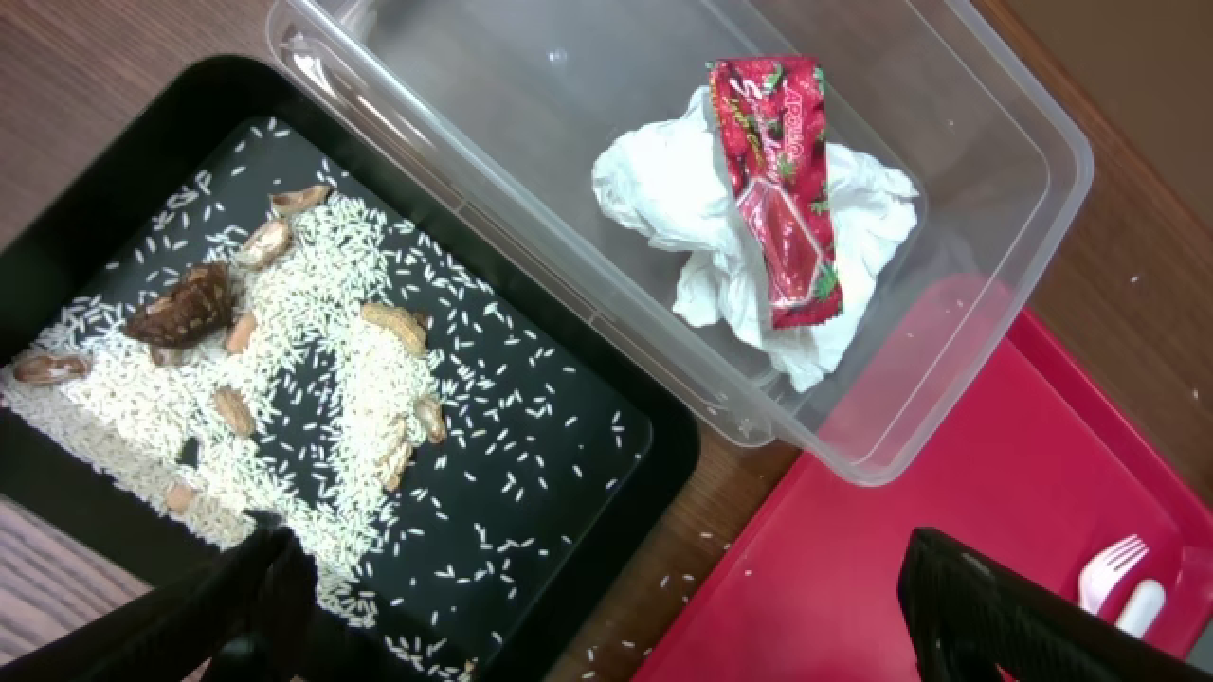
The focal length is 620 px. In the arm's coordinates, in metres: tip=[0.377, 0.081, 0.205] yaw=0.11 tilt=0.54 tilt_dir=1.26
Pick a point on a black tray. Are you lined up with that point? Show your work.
Black tray: at (531, 472)
Spot straight below the gripper: (502, 425)
Offset right in the image ~ 0.014 m
Offset up in the image ~ -0.024 m
Image right, in the arm's axes = (cos(yaw), sin(yaw)) = (cos(0.11), sin(0.11)) = (0.994, 0.110)
Image up, in the arm's axes = (-sin(yaw), cos(yaw)) = (-0.110, 0.994)
Move = offset right * image right + offset up * image up = 0.014 * (0.994, 0.110) + (-0.024) * (-0.110, 0.994) = (0.017, -0.022) m
Target = tip + move = (0.377, 0.081) + (0.017, -0.022) = (0.394, 0.059) m
Length of the move = sqrt(0.017**2 + (-0.022)**2) = 0.028 m
Lined up (within 0.02 m)? 0.028 >= 0.02, so no
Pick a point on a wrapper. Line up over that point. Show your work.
Wrapper: at (778, 161)
Spot straight below the gripper: (502, 425)
Offset right in the image ~ 0.121 m
Offset up in the image ~ 0.124 m
Image right, in the arm's axes = (cos(yaw), sin(yaw)) = (cos(0.11), sin(0.11)) = (0.994, 0.110)
Image up, in the arm's axes = (-sin(yaw), cos(yaw)) = (-0.110, 0.994)
Move = offset right * image right + offset up * image up = 0.121 * (0.994, 0.110) + 0.124 * (-0.110, 0.994) = (0.107, 0.137) m
Target = tip + move = (0.377, 0.081) + (0.107, 0.137) = (0.484, 0.218) m
Length of the move = sqrt(0.107**2 + 0.137**2) = 0.174 m
Lined up to begin with (within 0.02 m)? 0.174 >= 0.02, so no
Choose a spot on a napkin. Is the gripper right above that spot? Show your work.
Napkin: at (702, 239)
Spot straight below the gripper: (502, 425)
Offset right in the image ~ 0.087 m
Offset up in the image ~ 0.088 m
Image right, in the arm's axes = (cos(yaw), sin(yaw)) = (cos(0.11), sin(0.11)) = (0.994, 0.110)
Image up, in the arm's axes = (-sin(yaw), cos(yaw)) = (-0.110, 0.994)
Move = offset right * image right + offset up * image up = 0.087 * (0.994, 0.110) + 0.088 * (-0.110, 0.994) = (0.077, 0.097) m
Target = tip + move = (0.377, 0.081) + (0.077, 0.097) = (0.454, 0.178) m
Length of the move = sqrt(0.077**2 + 0.097**2) = 0.124 m
Lined up (within 0.02 m)? 0.124 >= 0.02, so no
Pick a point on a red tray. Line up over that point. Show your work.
Red tray: at (950, 512)
Spot straight below the gripper: (502, 425)
Offset right in the image ~ 0.266 m
Offset up in the image ~ -0.058 m
Image right, in the arm's axes = (cos(yaw), sin(yaw)) = (cos(0.11), sin(0.11)) = (0.994, 0.110)
Image up, in the arm's axes = (-sin(yaw), cos(yaw)) = (-0.110, 0.994)
Move = offset right * image right + offset up * image up = 0.266 * (0.994, 0.110) + (-0.058) * (-0.110, 0.994) = (0.271, -0.028) m
Target = tip + move = (0.377, 0.081) + (0.271, -0.028) = (0.648, 0.053) m
Length of the move = sqrt(0.271**2 + (-0.028)**2) = 0.272 m
Lined up to begin with (within 0.02 m)? 0.272 >= 0.02, so no
